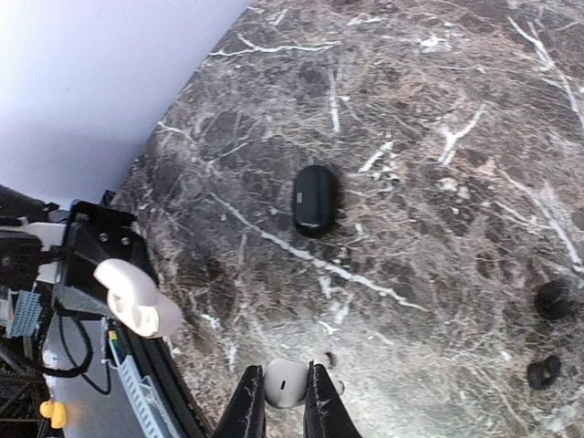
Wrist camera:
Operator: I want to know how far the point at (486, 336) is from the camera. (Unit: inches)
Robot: 6.9
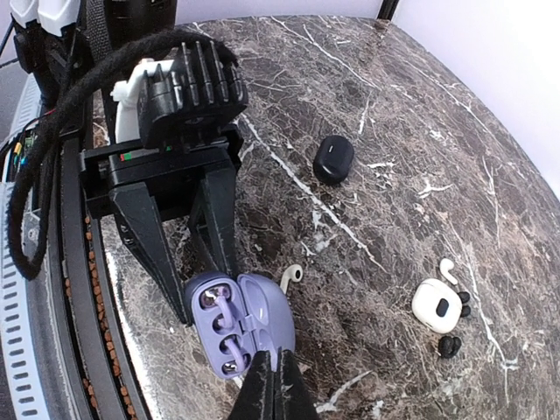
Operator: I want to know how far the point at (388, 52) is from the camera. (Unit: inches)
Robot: 20.6
